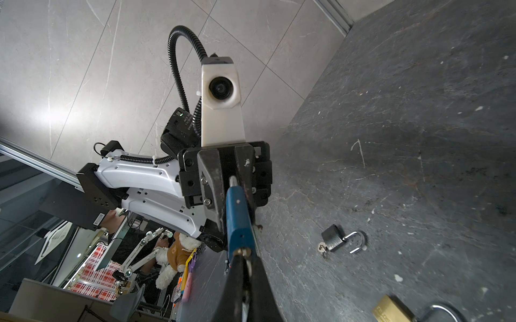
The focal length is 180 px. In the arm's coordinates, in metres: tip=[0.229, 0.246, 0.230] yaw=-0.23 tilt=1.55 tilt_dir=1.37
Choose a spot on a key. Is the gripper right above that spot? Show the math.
Key: at (243, 252)
Going straight down, the gripper lands: below the image
Gap right in the image ≈ 0.010 m
Gap up in the image ≈ -0.004 m
Image right, in the arm's axes = (cos(yaw), sin(yaw)) = (cos(-0.23), sin(-0.23)) = (0.974, -0.228)
Image up, in the arm's axes = (-sin(yaw), cos(yaw)) = (0.228, 0.974)
Move = gap right × image right + gap up × image up = 0.010 × (0.974, -0.228) + (-0.004) × (0.228, 0.974) = (0.009, -0.006) m
Target = tip + move = (0.229, 0.246) + (0.009, -0.006) = (0.238, 0.240) m
Distance to move = √(0.009² + (-0.006)²) = 0.011 m
Lined up (within 0.02 m)? 0.011 < 0.02, so yes
